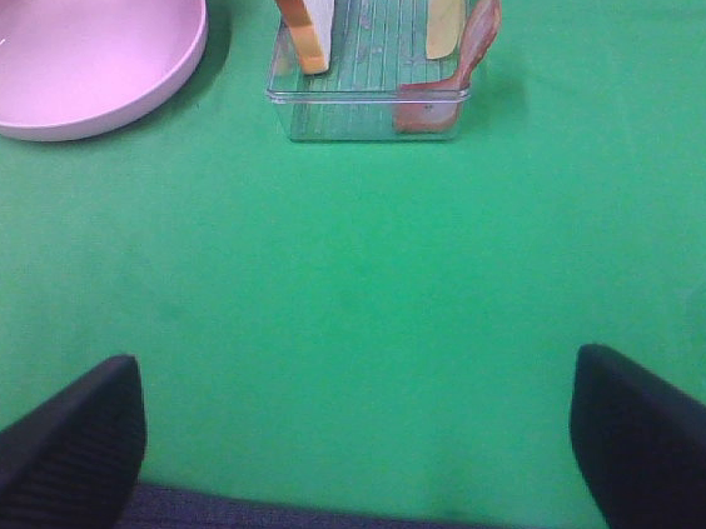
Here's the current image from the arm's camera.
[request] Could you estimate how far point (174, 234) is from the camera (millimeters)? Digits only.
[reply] 402
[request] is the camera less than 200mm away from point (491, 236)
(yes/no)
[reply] no
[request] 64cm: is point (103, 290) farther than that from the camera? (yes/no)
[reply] no
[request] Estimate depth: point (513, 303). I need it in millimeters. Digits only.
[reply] 357
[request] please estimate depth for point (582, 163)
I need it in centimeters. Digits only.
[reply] 40.3
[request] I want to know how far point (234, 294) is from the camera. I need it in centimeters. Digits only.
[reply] 37.5
